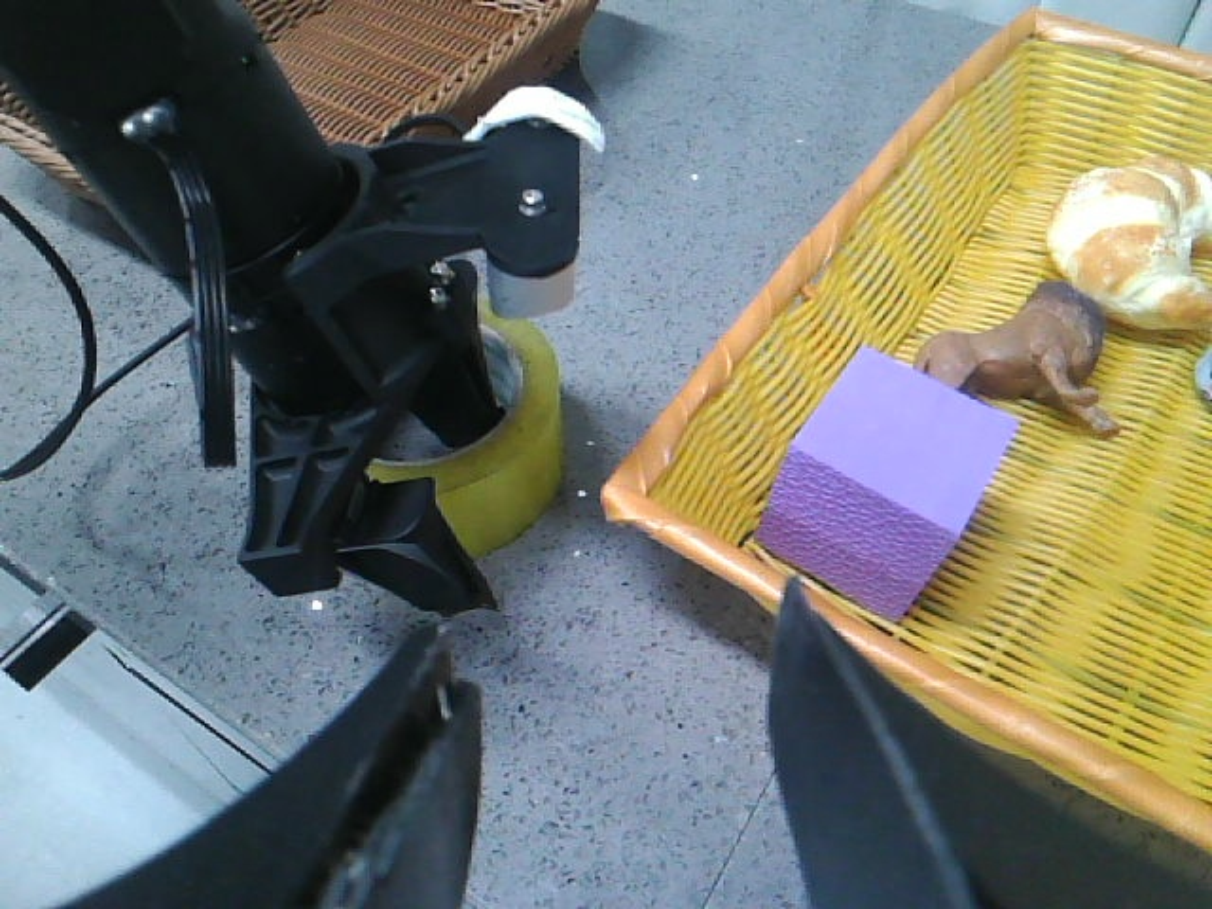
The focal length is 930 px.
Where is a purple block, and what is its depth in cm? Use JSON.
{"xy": [891, 464], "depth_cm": 30.6}
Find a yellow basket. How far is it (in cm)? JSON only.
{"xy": [1057, 639], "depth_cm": 33.7}
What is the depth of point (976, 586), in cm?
35.1
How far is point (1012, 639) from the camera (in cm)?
33.7
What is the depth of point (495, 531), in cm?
36.7
